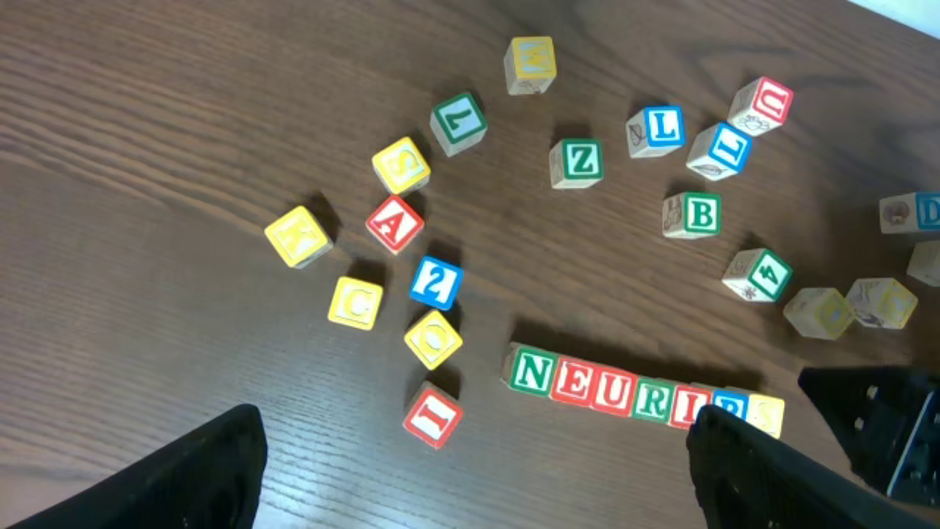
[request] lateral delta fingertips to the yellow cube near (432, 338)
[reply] Looks like 0.027 m left.
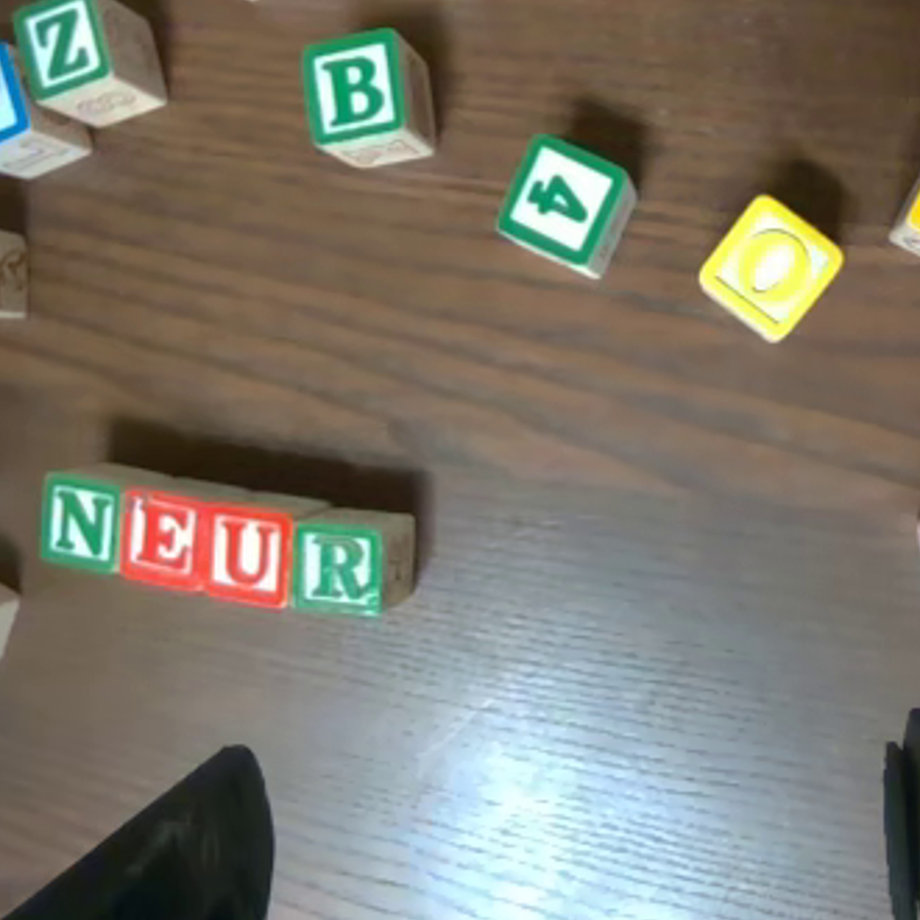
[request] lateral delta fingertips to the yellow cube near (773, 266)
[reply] Looks like 0.058 m right.
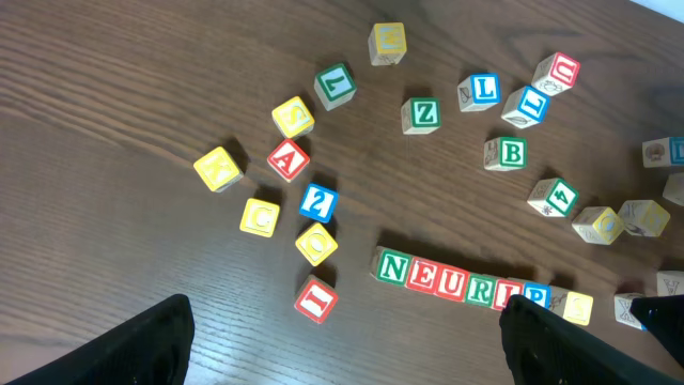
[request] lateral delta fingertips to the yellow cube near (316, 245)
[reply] Looks like 0.025 m left.
